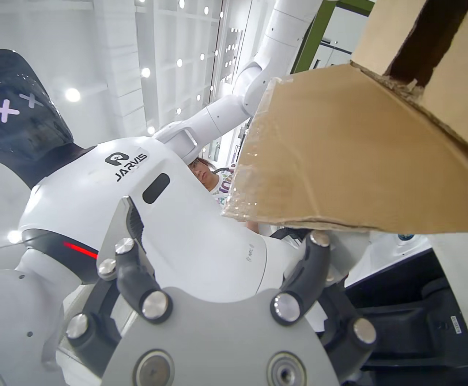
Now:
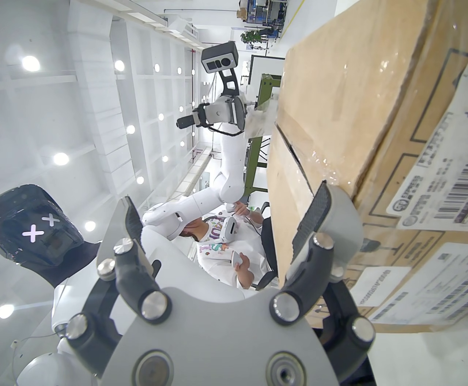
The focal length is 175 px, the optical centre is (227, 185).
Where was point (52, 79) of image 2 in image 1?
[67, 4]
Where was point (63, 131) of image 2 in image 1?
[76, 64]
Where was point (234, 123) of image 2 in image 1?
out of view
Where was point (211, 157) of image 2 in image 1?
hidden
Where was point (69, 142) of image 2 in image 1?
[81, 77]
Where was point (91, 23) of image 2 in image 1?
out of view
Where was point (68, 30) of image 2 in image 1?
out of view
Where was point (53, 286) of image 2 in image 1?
[29, 187]
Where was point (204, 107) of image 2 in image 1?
out of view
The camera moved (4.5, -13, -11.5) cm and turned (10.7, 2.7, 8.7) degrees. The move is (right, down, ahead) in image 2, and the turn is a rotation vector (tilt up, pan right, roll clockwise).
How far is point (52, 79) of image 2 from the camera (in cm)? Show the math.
Same point in image 1: (67, 4)
Lens distortion: too large to triangulate
Estimated depth ≈ 285.6 cm
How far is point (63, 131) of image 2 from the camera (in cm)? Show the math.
Same point in image 1: (76, 64)
Lens distortion: too large to triangulate
Estimated depth ≈ 317.6 cm
